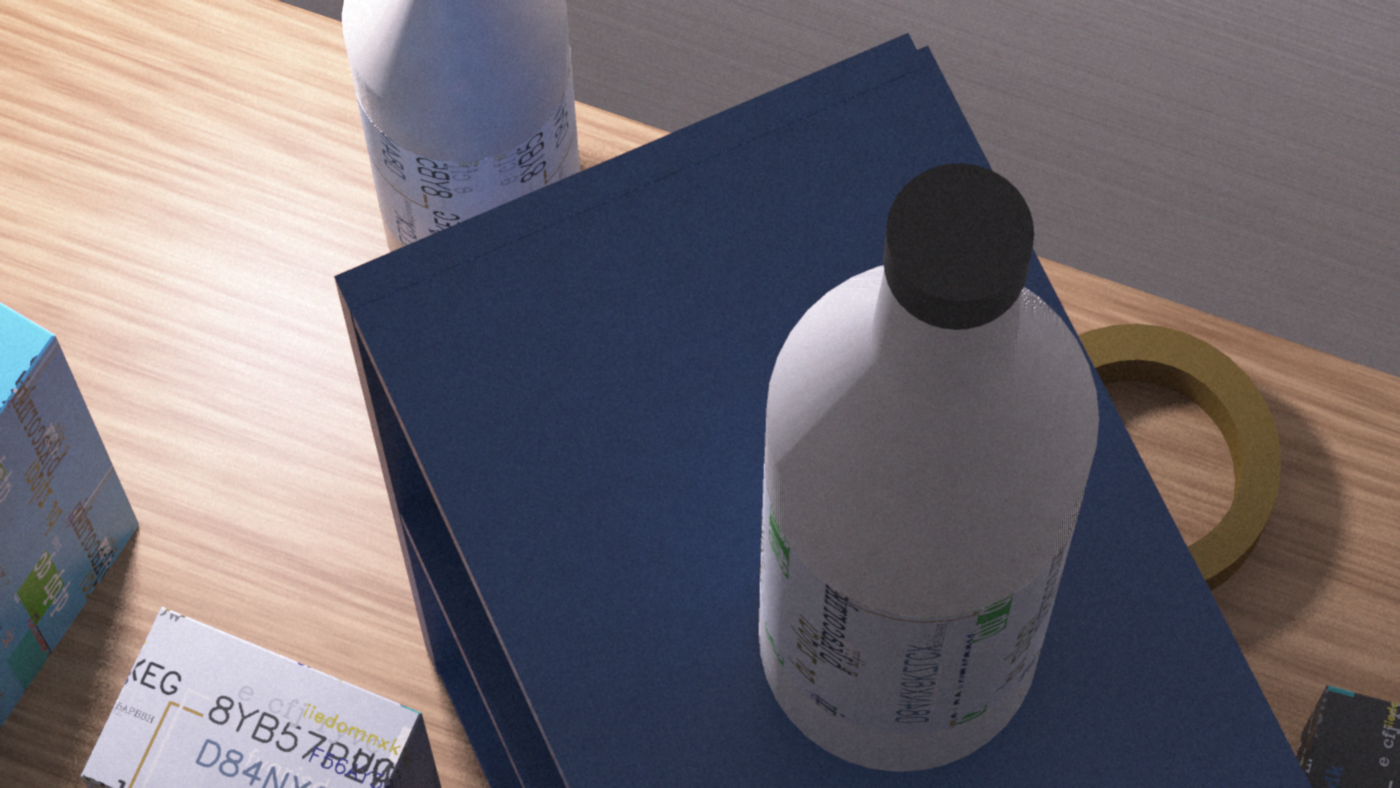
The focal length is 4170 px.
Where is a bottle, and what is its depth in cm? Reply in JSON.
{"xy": [922, 484], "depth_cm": 91.8}
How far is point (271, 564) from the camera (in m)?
1.540
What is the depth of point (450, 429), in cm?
114.8
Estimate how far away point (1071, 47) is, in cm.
189.1
